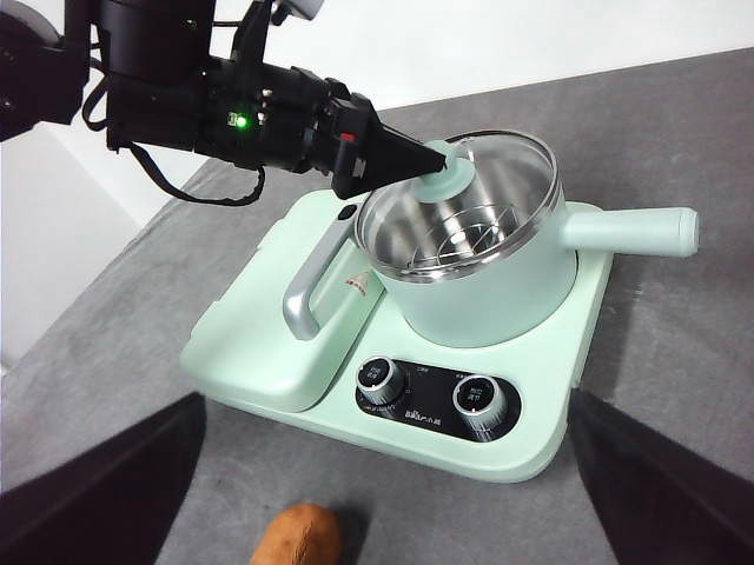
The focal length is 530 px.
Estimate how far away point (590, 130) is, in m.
0.621
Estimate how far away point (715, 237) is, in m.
0.452
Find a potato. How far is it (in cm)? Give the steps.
Location: (302, 537)
Endpoints: (264, 533), (339, 533)
Size in the image = 339 - 264 = 75 px
True size: about 5.4 cm
Distance from the camera = focal length * true size / size in the image = 530 * 5.4 / 75 = 38.2 cm
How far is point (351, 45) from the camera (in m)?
0.828
